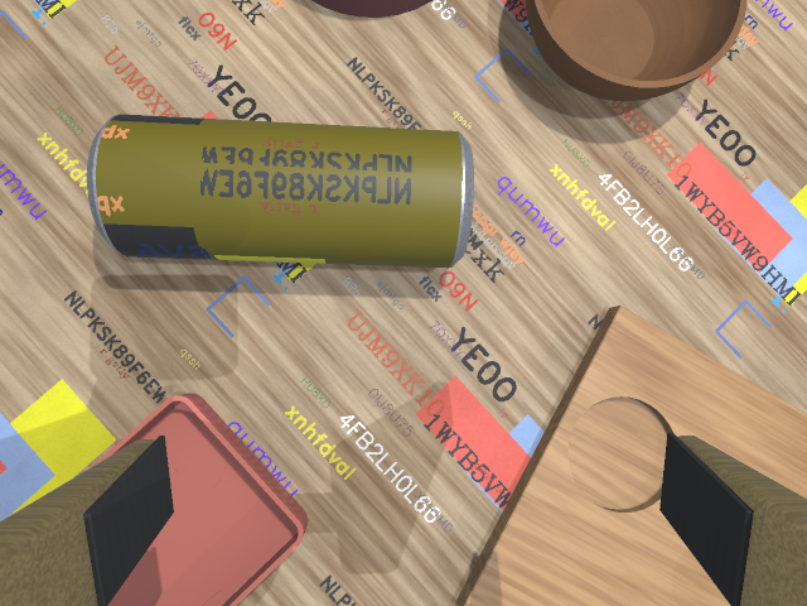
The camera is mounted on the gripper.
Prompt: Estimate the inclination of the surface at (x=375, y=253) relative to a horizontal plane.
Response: 68°

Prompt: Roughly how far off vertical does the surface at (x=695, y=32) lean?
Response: 29°

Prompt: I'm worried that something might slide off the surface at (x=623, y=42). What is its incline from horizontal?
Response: 0°

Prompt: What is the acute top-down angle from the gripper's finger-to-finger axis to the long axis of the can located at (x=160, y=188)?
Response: 2°

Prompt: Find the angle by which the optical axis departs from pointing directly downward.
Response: 7°

